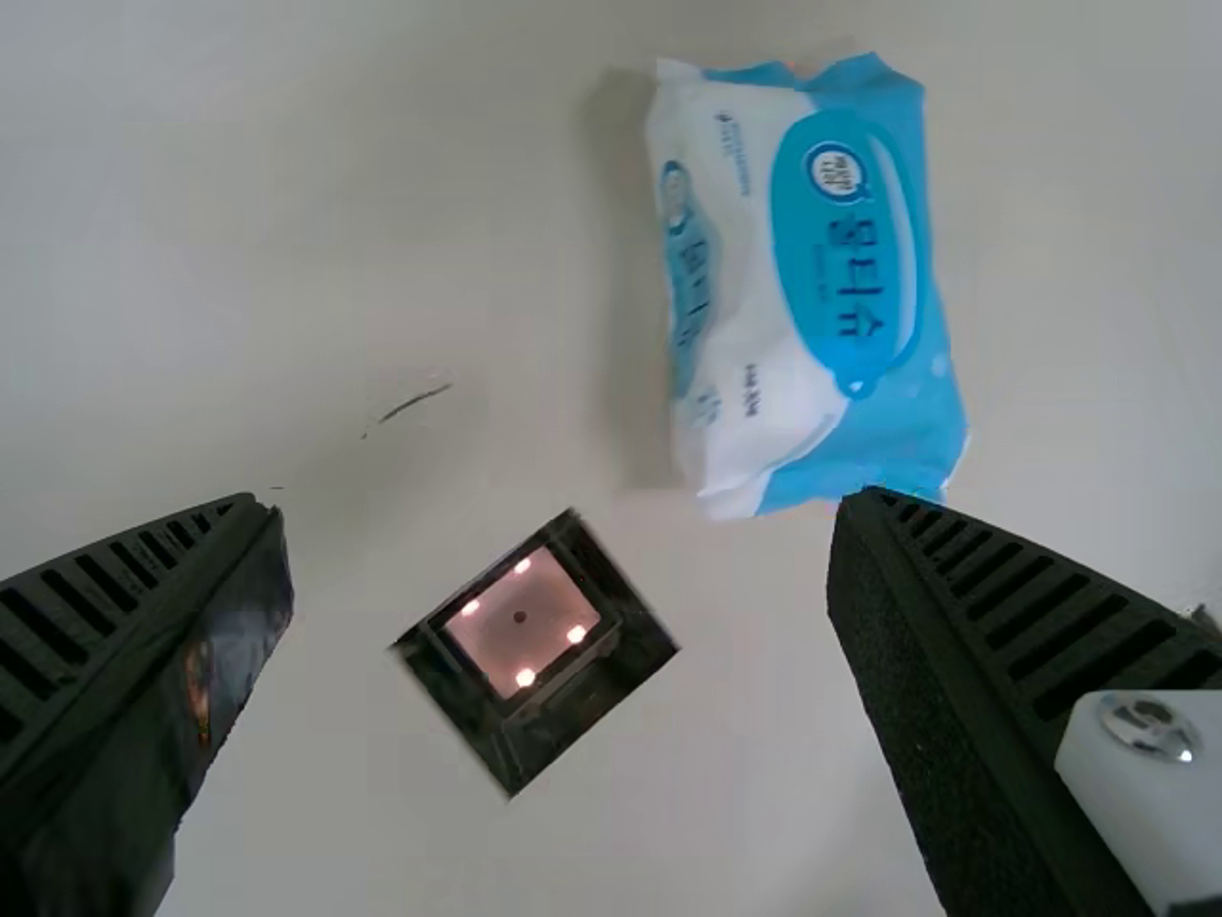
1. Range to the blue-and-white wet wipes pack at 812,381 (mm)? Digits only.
196
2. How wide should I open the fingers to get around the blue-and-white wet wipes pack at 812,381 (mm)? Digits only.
73
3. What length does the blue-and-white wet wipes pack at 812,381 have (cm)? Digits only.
13.4
